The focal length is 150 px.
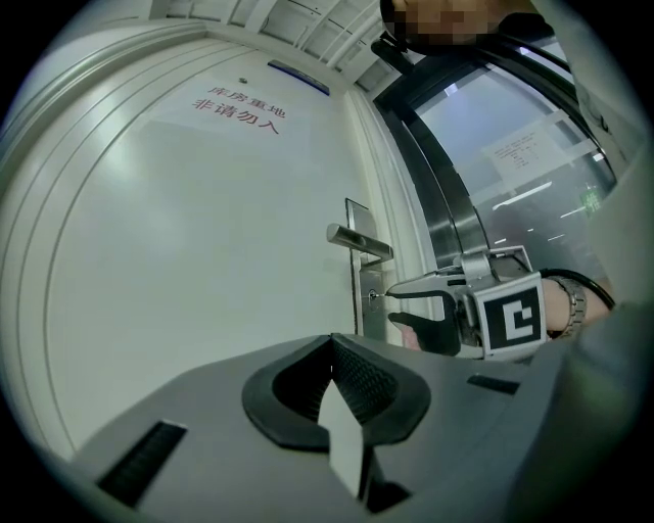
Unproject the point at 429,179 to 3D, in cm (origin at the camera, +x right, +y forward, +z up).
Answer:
(44.6, 55.7, 36.1)

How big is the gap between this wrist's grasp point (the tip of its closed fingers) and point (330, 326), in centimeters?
10.5

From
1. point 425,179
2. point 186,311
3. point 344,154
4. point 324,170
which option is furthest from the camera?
point 425,179

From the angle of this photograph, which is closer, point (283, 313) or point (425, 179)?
point (283, 313)

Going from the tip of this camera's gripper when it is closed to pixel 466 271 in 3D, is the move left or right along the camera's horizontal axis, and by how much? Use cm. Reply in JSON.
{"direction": "right", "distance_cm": 13.2}

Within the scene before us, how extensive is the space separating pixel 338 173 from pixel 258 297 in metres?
0.300

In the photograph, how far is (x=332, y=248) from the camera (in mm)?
247

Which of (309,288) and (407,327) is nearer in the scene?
(407,327)

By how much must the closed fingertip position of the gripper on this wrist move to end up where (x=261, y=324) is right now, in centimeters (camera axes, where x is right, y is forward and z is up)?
(-8.2, 4.7, -1.6)

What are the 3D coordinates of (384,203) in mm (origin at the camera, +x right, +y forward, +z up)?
(134, 338, 136)

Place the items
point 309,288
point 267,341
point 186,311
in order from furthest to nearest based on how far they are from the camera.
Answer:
point 309,288, point 267,341, point 186,311

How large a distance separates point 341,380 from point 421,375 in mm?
56

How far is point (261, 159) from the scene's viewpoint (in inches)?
8.25

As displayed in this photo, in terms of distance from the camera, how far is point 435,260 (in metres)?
0.465

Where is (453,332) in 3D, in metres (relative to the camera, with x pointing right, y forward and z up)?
(0.121, 0.118, -0.069)

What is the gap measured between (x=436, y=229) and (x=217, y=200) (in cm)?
63.8

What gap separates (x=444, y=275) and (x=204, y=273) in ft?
0.882

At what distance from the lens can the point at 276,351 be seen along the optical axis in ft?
0.262

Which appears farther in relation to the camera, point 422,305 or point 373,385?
point 422,305

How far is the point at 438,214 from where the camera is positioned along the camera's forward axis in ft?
1.671

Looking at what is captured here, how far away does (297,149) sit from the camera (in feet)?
0.860

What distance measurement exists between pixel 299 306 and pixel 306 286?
0.093 ft

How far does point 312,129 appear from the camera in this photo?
1.019 ft

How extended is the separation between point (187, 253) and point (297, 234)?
0.457ft

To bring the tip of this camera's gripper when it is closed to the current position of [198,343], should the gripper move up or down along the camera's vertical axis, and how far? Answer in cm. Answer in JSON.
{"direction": "down", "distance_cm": 2.7}

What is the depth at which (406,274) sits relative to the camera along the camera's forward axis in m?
0.300

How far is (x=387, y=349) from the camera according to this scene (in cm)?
8.1
